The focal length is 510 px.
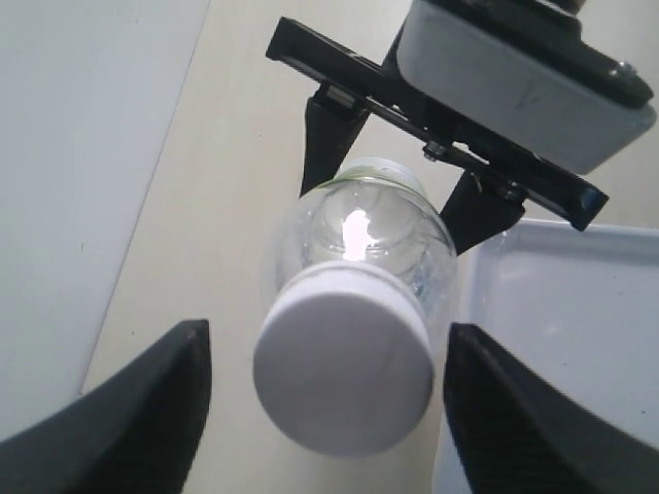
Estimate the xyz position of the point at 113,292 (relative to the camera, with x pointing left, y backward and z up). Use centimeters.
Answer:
(16.1, -38.3, -5.1)

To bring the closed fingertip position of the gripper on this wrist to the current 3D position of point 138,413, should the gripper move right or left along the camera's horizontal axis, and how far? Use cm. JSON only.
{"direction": "left", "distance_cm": 3.1}

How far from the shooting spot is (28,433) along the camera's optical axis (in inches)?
2.81

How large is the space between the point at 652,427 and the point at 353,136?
213mm

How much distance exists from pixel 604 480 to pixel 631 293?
27.9 centimetres

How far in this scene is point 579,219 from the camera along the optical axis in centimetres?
18.4

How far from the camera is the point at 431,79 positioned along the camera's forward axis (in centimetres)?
13.9

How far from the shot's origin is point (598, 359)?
285 millimetres

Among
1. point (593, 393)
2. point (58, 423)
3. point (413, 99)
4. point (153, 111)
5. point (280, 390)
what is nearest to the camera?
point (58, 423)

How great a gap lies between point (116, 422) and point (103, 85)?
374 mm

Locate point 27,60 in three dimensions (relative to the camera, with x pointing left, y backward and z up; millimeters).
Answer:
(192, -327, 105)

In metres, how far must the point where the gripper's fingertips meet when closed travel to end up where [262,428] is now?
0.223

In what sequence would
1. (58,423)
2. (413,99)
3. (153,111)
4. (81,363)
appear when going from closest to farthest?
(58,423), (413,99), (81,363), (153,111)

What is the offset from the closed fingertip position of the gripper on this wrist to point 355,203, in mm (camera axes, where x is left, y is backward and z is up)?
(-7, -30, 38)

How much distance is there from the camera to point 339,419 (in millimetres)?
102

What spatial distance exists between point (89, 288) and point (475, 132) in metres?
0.289

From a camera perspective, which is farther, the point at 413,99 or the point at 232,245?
the point at 232,245

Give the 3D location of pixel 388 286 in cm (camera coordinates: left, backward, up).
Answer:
(-1.3, -10.5, -1.3)

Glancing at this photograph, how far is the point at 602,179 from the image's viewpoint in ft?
1.135

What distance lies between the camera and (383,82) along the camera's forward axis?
195 mm

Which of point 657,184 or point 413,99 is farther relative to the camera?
point 657,184

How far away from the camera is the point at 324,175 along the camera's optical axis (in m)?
0.216

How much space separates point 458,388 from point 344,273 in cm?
3.5

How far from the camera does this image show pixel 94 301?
356 mm

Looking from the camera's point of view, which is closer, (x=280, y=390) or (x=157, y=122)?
(x=280, y=390)

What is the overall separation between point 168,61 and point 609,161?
37.4 centimetres

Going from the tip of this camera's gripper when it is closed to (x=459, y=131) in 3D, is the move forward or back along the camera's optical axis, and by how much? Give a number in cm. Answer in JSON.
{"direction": "forward", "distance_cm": 6.0}
